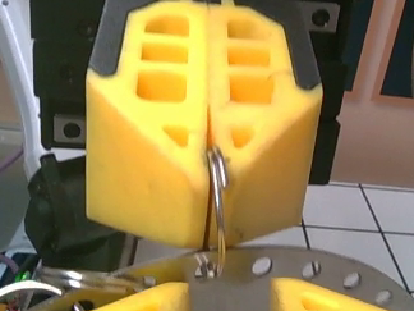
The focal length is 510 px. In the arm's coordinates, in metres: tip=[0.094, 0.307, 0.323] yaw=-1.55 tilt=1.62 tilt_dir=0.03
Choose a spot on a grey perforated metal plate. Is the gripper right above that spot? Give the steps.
Grey perforated metal plate: pixel (324, 273)
Spot straight below the gripper: (230, 306)
Gap right in the image ≈ 0.019 m
Gap up in the image ≈ 0.011 m
Image right, in the arm's axes = (cos(yaw), sin(yaw)) = (cos(-1.55), sin(-1.55)) = (0.021, -1.000)
Image up, in the arm's axes = (-sin(yaw), cos(yaw)) = (1.000, 0.021)
Move = gap right · image right + gap up · image up = 0.019 · (0.021, -1.000) + 0.011 · (1.000, 0.021) = (0.011, -0.019) m
Goal = tip + move = (0.094, 0.307) + (0.011, -0.019) = (0.105, 0.288) m
Distance to move = √(0.011² + (-0.019)²) = 0.022 m
Lined up (within 0.02 m)? 0.022 ≥ 0.02, so no
